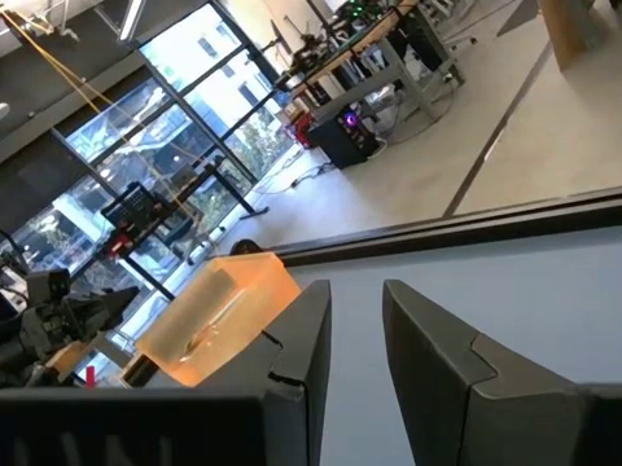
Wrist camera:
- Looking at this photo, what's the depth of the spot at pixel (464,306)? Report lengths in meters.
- approx. 0.33 metres
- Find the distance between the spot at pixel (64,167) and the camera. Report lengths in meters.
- approx. 4.44 metres
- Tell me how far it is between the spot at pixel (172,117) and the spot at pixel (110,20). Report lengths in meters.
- approx. 1.16 metres
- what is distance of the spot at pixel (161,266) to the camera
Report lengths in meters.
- approx. 4.62 metres
